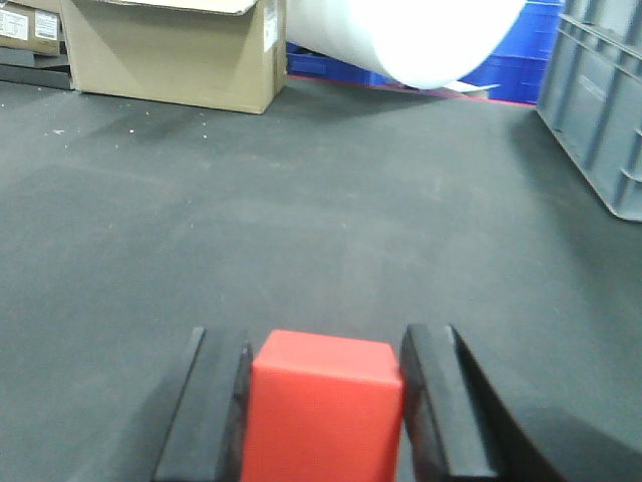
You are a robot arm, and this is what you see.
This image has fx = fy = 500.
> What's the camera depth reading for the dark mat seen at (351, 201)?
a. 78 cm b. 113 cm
a
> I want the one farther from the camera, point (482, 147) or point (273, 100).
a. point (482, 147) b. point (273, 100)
b
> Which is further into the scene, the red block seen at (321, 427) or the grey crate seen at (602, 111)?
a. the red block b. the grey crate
b
